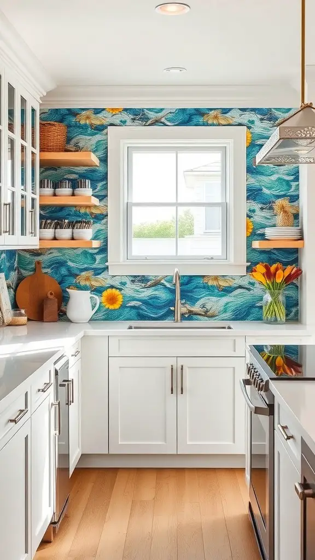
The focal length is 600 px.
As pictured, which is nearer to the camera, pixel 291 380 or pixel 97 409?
pixel 291 380

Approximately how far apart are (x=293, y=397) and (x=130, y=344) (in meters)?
1.98

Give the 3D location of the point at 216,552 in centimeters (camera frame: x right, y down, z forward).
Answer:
(27, 127, 279)

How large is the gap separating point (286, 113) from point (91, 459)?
2.77 meters

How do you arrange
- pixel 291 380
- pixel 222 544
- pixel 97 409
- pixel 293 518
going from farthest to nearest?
pixel 97 409
pixel 222 544
pixel 291 380
pixel 293 518

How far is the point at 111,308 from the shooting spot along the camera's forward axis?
4375 millimetres

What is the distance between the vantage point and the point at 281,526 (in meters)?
2.12

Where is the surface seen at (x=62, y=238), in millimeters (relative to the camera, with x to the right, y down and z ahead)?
(-653, -284, 4109)

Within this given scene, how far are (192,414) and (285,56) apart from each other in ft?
7.47

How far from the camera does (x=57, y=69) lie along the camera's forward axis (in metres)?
3.75

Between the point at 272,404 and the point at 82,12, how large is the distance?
202 centimetres

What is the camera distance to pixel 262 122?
4.31m

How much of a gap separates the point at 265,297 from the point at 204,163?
1106mm

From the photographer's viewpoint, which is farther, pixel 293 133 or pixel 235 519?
pixel 235 519

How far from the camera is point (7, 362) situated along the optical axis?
8.50 feet

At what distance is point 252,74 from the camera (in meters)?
3.89

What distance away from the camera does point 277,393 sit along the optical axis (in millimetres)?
2084

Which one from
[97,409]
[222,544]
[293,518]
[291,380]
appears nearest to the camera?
[293,518]

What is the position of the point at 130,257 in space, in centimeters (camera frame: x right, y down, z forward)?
(-20, -16, 444)

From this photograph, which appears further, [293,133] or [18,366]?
[18,366]

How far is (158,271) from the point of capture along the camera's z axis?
14.3 ft

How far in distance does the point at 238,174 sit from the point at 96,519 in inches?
98.5

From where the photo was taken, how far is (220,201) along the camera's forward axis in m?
4.43
